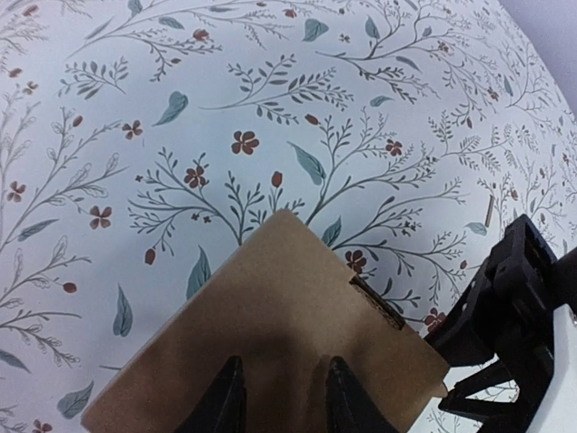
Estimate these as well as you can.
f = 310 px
Estimate how far from the lens pixel (292, 373) is. Give it in cm. -> 9.9
How distant is pixel (395, 351) from pixel (117, 205), in cm? -> 15.3
Pixel (34, 85) — depth, in cm? -> 14.9
Quick one: depth of pixel (395, 351), in cm? -> 11.0
